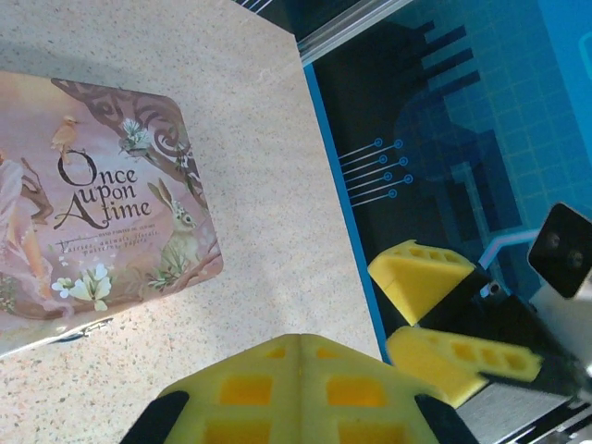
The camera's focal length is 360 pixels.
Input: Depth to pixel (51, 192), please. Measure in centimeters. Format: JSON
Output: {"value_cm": 24.1}
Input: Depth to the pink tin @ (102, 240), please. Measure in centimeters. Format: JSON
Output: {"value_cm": 26.0}
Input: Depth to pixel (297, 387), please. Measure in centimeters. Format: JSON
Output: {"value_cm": 6.5}
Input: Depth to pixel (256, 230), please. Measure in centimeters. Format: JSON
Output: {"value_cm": 52.0}
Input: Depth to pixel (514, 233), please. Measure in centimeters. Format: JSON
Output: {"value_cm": 61.8}
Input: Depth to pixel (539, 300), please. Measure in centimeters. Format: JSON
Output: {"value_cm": 20.0}
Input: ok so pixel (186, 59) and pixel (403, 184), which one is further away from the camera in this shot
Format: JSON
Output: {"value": "pixel (403, 184)"}
